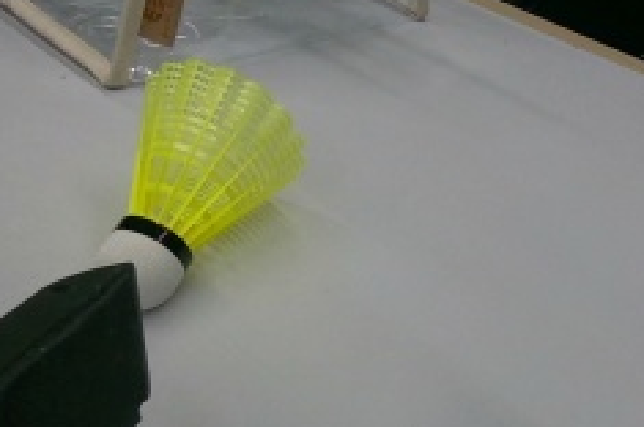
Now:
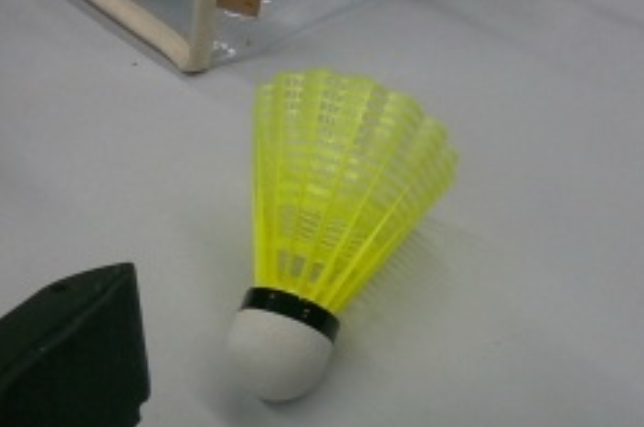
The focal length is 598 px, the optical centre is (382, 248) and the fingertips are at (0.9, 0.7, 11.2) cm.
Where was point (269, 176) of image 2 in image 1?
[148, 137]
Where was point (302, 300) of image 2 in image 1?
[160, 225]
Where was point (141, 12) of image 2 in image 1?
[74, 37]
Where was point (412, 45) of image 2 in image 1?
[304, 84]
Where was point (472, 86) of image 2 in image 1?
[348, 117]
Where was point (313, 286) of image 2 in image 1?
[171, 216]
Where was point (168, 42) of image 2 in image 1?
[93, 61]
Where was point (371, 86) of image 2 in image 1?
[232, 74]
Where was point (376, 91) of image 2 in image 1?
[236, 78]
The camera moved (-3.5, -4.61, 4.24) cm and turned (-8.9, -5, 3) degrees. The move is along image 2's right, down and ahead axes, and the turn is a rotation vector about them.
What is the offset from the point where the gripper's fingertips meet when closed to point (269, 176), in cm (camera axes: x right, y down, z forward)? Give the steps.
Match in image 1: (148, 137)
Lens distortion: small
With the camera's turn undone = (148, 137) rotated by (8.9, 5, -3) degrees = (191, 54)
Parallax in y = 54 − 176 = -122 px
Pixels from centre = 54 − 248 = -194 px
Depth = (focal length × move down − pixels from centre × move ahead) ÷ parallax = (598 × (-4.61) − (-194) × 4.24) ÷ (-122) = (-2756.78 − (-822.56)) ÷ (-122) = -1934.22 ÷ (-122) = 15.9 cm
Right of the camera = (x − centre x) × depth ÷ focal length = (269 − 382) × 15.9 ÷ 598 = -3.0 cm
Down from the camera = (y − centre y) × depth ÷ focal length = (176 − 248) × 15.9 ÷ 598 = -1.9 cm
Offset = (right, down, depth) − fingertips = (-3.0, -1.9, 15.9) − (0.9, 0.7, 11.2) = (-3.9, -2.6, 4.7) cm
Between the fingers? no
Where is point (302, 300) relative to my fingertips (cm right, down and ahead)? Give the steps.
Match in image 1: (160, 225)
Lens distortion: small
With the camera's turn undone = (160, 225) rotated by (8.9, 5, -3) degrees = (211, 143)
Parallax in y = 143 − 300 = -157 px
Pixels from centre = 143 − 248 = -105 px
Depth = (focal length × move down − pixels from centre × move ahead) ÷ parallax = (598 × (-4.61) − (-105) × 4.24) ÷ (-157) = (-2756.78 − (-445.2)) ÷ (-157) = -2311.58 ÷ (-157) = 14.7 cm
Right of the camera = (x − centre x) × depth ÷ focal length = (302 − 382) × 14.7 ÷ 598 = -2.0 cm
Down from the camera = (y − centre y) × depth ÷ focal length = (300 − 248) × 14.7 ÷ 598 = 1.3 cm
Offset = (right, down, depth) − fingertips = (-2.0, 1.3, 14.7) − (0.9, 0.7, 11.2) = (-2.9, 0.6, 3.5) cm
Between the fingers? no
